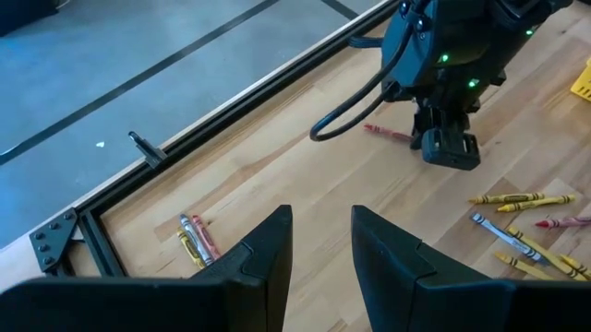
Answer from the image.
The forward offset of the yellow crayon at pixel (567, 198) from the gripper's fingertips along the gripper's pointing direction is 9.3 in.
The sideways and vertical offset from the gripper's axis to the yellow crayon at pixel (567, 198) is 12.7 in right and 4.1 in down.
